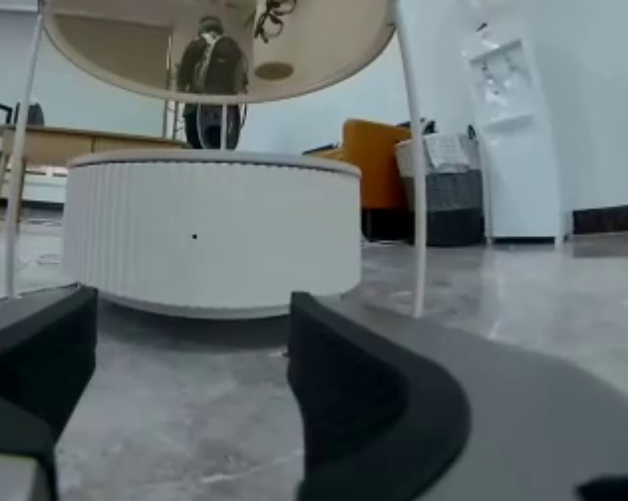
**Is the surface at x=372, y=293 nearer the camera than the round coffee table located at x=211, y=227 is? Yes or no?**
no

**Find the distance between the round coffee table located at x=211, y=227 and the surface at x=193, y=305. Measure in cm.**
roughly 7.4 cm

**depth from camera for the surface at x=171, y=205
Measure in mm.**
roughly 252 mm

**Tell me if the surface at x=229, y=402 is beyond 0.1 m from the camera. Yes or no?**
yes

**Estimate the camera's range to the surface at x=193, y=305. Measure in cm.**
roughly 26.8 cm

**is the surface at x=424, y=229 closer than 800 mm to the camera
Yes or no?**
yes

